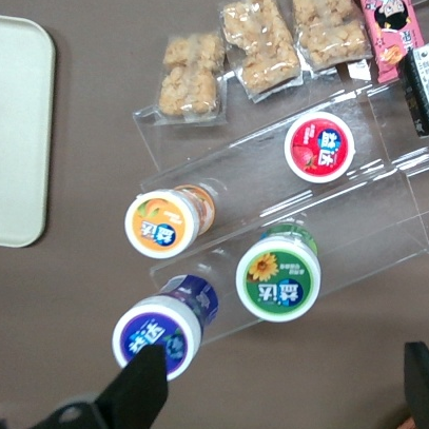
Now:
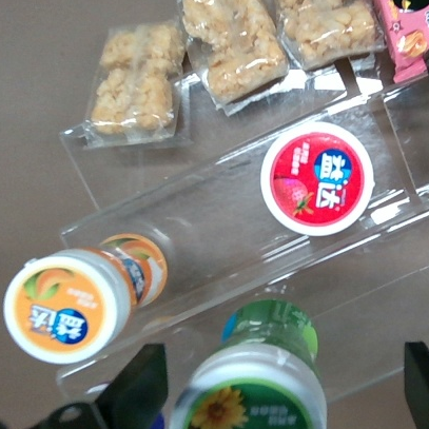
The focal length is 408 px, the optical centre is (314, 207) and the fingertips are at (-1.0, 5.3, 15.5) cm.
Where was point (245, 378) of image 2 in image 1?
[277, 249]
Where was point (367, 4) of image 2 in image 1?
[360, 23]
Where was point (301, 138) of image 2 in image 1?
[310, 122]
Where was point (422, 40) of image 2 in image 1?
[398, 52]
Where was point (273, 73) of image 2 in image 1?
[290, 73]
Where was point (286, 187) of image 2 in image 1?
[300, 151]
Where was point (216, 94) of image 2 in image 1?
[249, 87]
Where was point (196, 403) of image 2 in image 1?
[251, 261]
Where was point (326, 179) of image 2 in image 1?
[324, 147]
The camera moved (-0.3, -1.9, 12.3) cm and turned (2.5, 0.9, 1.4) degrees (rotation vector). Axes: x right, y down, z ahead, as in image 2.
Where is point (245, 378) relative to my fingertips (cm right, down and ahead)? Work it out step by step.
Match in image 1: (277, 249)
Lens distortion: small
Corrected for the turn = (277, 249) rotated by (-2.5, -0.9, -1.4) degrees = (272, 268)
Shift in y = 268 - 378 = -110 px
Pixels from centre = 268 - 207 = 61 px
Depth = (focal length · move down - pixels from centre · move ahead) / shift = (408 · (-1.9) - 61 · 12.3) / (-110) = (-775.2 - 750.3) / (-110) = -1525.5 / (-110) = 13.9 cm
Right of the camera = (x - centre x) · depth / focal length = (245 - 314) · 13.9 / 408 = -2.4 cm
Down from the camera = (y - centre y) · depth / focal length = (378 - 207) · 13.9 / 408 = 5.8 cm
Offset = (right, down, depth) - fingertips = (-2.4, 5.8, 13.9) - (-1.0, 5.3, 15.5) = (-1.4, 0.5, -1.6) cm
Would the fingertips close on that exact spot? yes
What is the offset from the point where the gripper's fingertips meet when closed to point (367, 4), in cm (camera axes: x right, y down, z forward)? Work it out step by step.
Match in image 1: (360, 23)
Lens distortion: small
Corrected for the turn = (360, 23) rotated by (-2.5, -0.9, -1.4) degrees = (349, 43)
Shift in y = 43 - 4 = 39 px
Pixels from centre = 43 - 207 = -164 px
Depth = (focal length · move down - pixels from centre · move ahead) / shift = (408 · (-1.9) - (-164) · 12.3) / 39 = (-775.2 - (-2017.2)) / 39 = 1242 / 39 = 31.8 cm
Right of the camera ≈ 4.2 cm
Down from the camera ≈ -16.0 cm
Offset = (right, down, depth) - fingertips = (4.2, -16.0, 31.8) - (-1.0, 5.3, 15.5) = (5.2, -21.3, 16.3) cm
Would the fingertips close on that exact spot? no
